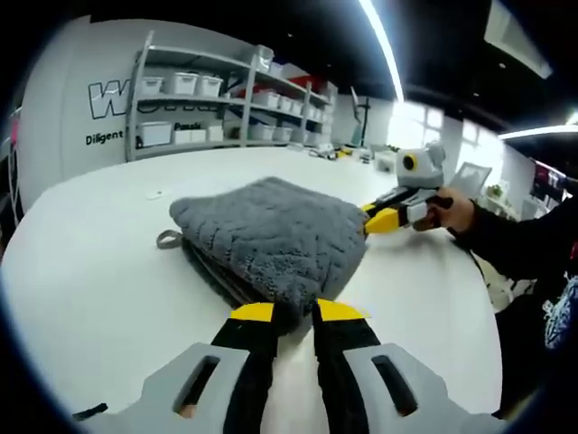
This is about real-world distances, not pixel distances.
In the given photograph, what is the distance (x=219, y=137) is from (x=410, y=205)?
2.677 metres

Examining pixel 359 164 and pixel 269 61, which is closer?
pixel 359 164

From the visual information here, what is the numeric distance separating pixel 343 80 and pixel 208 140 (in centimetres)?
413.1

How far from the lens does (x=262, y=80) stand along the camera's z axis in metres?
2.496

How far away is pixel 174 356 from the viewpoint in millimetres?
84

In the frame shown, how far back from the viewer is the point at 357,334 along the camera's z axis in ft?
0.230

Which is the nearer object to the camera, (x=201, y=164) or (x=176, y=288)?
(x=176, y=288)

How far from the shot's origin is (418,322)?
13.0 centimetres

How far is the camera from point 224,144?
229.8cm

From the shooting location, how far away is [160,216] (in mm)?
245

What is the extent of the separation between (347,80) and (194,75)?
4.298m

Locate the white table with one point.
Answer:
(89,280)

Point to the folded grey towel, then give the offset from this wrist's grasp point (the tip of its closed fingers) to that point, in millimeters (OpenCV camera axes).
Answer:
(271, 237), offset (-13, -35, 20)

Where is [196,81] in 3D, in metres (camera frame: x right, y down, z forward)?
(-1.085, -1.517, 1.571)

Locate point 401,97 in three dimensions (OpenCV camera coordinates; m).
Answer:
(2.934, -3.204, 3.816)

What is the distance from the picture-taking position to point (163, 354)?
8.1cm

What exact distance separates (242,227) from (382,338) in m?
0.148

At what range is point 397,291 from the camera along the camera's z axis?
0.171 metres

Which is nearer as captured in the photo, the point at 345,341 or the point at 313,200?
the point at 345,341
